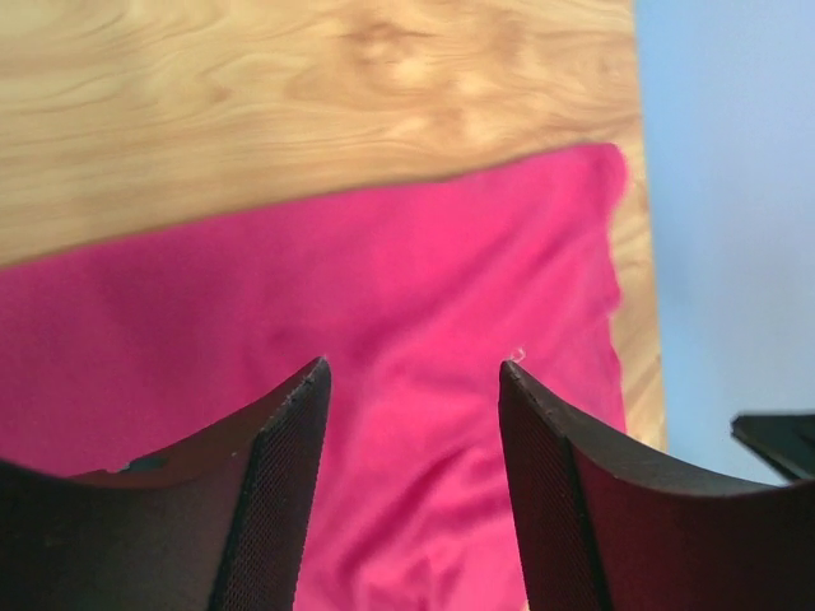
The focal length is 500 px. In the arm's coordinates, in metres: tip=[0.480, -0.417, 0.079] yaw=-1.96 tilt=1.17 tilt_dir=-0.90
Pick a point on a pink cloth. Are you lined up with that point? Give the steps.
Pink cloth: at (143, 337)
Going straight down, the gripper lands at: (301, 370)
Offset right in the image ≈ -0.057 m
Offset up in the image ≈ 0.011 m
Image right, in the arm's axes = (cos(yaw), sin(yaw)) = (cos(-1.96), sin(-1.96)) = (-0.379, -0.925)
Image up, in the arm's axes = (-sin(yaw), cos(yaw)) = (0.925, -0.379)
Move = offset right · image right + offset up · image up = -0.057 · (-0.379, -0.925) + 0.011 · (0.925, -0.379) = (0.032, 0.049) m
Goal = tip + move = (0.480, -0.417) + (0.032, 0.049) = (0.512, -0.368) m
Distance to move = √(0.032² + 0.049²) = 0.059 m
Lined up (within 0.02 m)? 0.059 ≥ 0.02, so no
